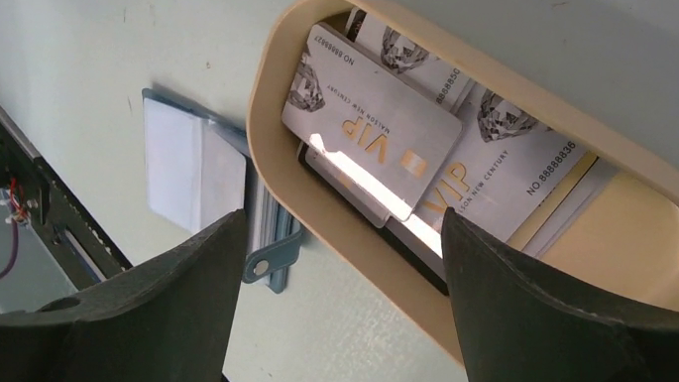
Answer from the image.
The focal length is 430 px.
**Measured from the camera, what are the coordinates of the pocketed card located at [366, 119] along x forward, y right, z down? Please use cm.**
[18.9, 0.8, -2.3]

